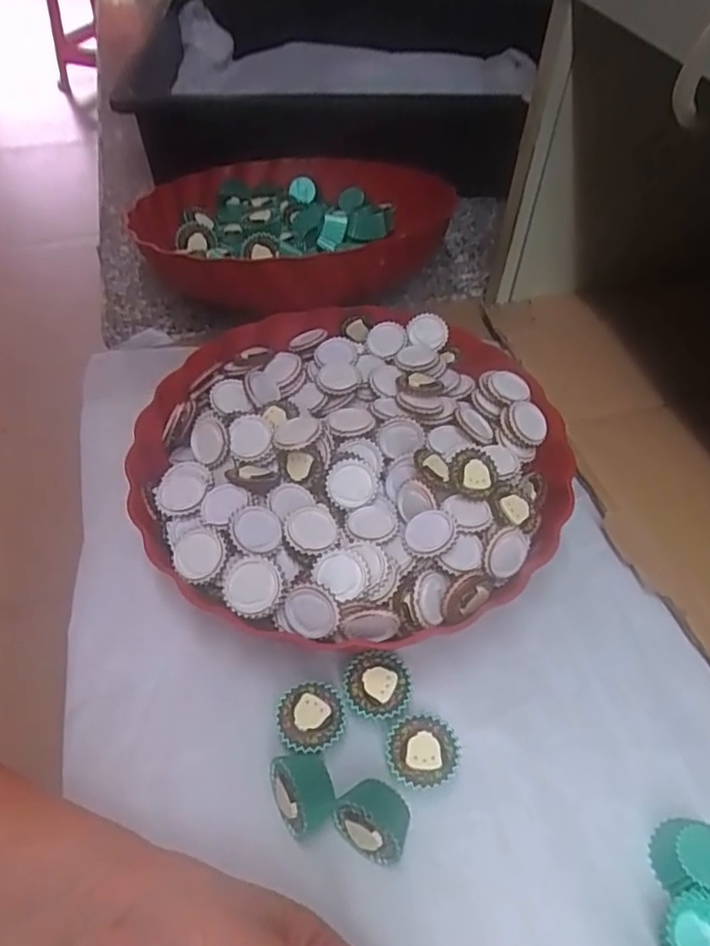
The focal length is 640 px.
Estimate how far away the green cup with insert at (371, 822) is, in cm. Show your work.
Opposite edges: (375, 779), (375, 863)
True size ≈ 3.6 cm
Size in pixels = 863 - 779 = 84 px
Depth = focal length · true size / size in pixels = 640 · 3.6 / 84 = 27.4 cm
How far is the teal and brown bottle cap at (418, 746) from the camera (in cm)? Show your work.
Opposite edges: (423, 713), (423, 788)
True size ≈ 3.4 cm
Size in pixels = 788 - 713 = 75 px
Depth = focal length · true size / size in pixels = 640 · 3.4 / 75 = 29.0 cm
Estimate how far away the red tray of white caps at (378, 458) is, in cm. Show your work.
Opposite edges: (124, 472), (576, 472)
True size ≈ 26.4 cm
Size in pixels = 576 - 124 = 452 px
Depth = focal length · true size / size in pixels = 640 · 26.4 / 452 = 37.4 cm
